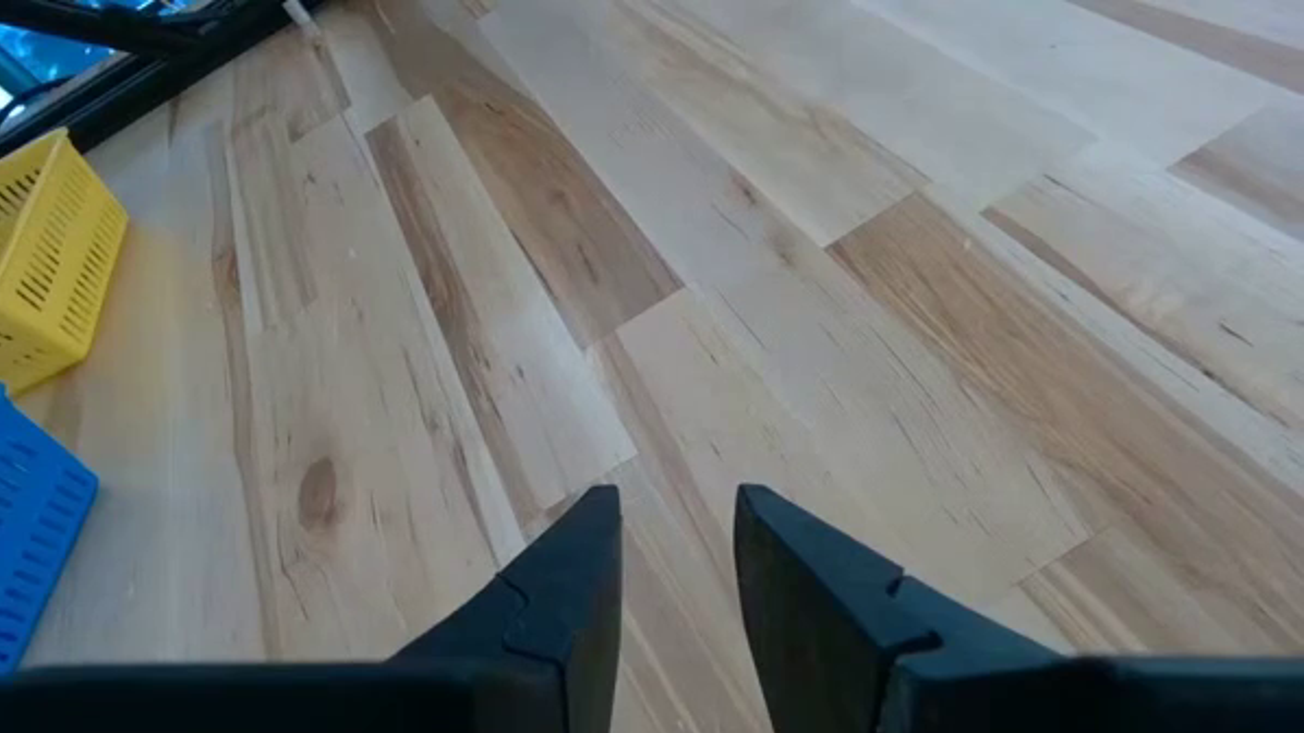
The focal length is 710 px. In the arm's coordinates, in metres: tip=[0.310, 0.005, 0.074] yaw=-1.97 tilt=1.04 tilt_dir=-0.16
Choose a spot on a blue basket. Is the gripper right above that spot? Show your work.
Blue basket: pixel (3, 491)
Spot straight below the gripper: (791, 664)
Offset right in the image ≈ -0.275 m
Offset up in the image ≈ 0.076 m
Image right, in the arm's axes = (cos(yaw), sin(yaw)) = (cos(-1.97), sin(-1.97)) = (-0.389, -0.921)
Image up, in the arm's axes = (-sin(yaw), cos(yaw)) = (0.921, -0.389)
Move = offset right × image right + offset up × image up = -0.275 × (-0.389, -0.921) + 0.076 × (0.921, -0.389) = (0.177, 0.224) m
Target = tip + move = (0.310, 0.005) + (0.177, 0.224) = (0.487, 0.229) m
Distance to move = √(0.177² + 0.224²) = 0.285 m
Lined up (within 0.02 m)? 0.285 ≥ 0.02, so no
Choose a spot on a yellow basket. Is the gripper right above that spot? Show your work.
Yellow basket: pixel (18, 232)
Spot straight below the gripper: (791, 664)
Offset right in the image ≈ -0.340 m
Offset up in the image ≈ 0.222 m
Image right, in the arm's axes = (cos(yaw), sin(yaw)) = (cos(-1.97), sin(-1.97)) = (-0.389, -0.921)
Image up, in the arm's axes = (-sin(yaw), cos(yaw)) = (0.921, -0.389)
Move = offset right × image right + offset up × image up = -0.340 × (-0.389, -0.921) + 0.222 × (0.921, -0.389) = (0.337, 0.227) m
Target = tip + move = (0.310, 0.005) + (0.337, 0.227) = (0.647, 0.232) m
Distance to move = √(0.337² + 0.227²) = 0.406 m
Lined up (within 0.02 m)? 0.406 ≥ 0.02, so no
